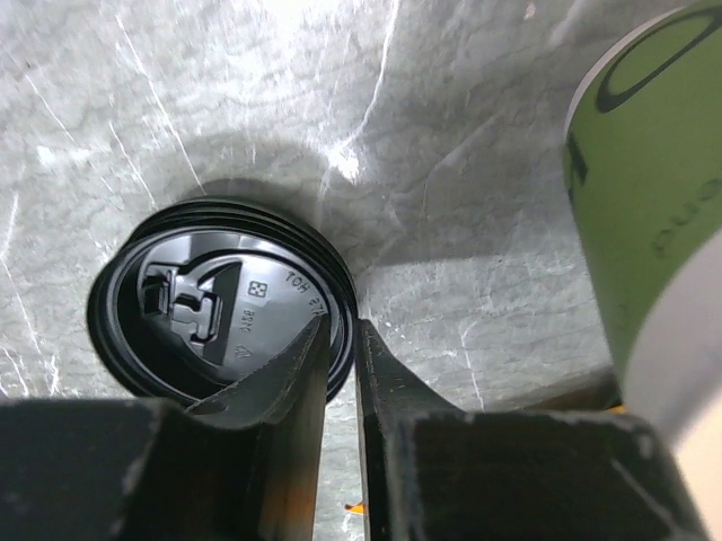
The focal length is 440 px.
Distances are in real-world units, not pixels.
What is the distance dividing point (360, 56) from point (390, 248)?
66 mm

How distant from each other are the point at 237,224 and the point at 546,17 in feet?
0.346

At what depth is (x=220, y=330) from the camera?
0.528 feet

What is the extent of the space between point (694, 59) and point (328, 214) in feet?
0.368

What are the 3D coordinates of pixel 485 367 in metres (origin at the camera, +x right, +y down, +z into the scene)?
(0.055, 0.041, 0.193)

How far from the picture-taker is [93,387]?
0.250 meters

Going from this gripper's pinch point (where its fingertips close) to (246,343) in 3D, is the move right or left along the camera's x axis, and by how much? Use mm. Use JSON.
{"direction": "left", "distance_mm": 36}

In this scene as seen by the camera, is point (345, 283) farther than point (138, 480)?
Yes

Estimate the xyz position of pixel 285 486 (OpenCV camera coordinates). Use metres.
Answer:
(-0.011, 0.031, 0.065)

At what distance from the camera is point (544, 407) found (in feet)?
0.659

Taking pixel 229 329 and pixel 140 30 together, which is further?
pixel 229 329

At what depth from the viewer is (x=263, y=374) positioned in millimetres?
94

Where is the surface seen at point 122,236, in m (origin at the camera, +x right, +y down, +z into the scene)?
(-0.099, -0.016, 0.183)

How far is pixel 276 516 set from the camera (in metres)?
0.068

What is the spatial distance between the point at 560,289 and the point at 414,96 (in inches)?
3.49

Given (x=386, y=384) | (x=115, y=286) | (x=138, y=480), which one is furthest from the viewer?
(x=115, y=286)

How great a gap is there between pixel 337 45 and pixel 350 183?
0.043m

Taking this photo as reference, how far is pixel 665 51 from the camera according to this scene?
0.273ft

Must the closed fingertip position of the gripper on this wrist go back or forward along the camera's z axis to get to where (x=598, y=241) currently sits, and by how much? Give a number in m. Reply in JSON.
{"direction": "back", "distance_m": 0.072}

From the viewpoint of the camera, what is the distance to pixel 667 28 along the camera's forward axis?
0.306 feet

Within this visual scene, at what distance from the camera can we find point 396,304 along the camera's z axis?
7.10 inches

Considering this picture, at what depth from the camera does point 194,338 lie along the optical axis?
0.163 metres

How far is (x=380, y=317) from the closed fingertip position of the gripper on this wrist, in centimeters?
3.9

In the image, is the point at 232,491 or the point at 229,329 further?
the point at 229,329

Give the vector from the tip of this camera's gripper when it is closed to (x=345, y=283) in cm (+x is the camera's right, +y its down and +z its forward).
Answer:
(0.1, -1.4, 0.3)

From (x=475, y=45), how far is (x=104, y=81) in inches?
4.70

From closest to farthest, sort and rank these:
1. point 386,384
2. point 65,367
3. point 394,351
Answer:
point 386,384
point 394,351
point 65,367
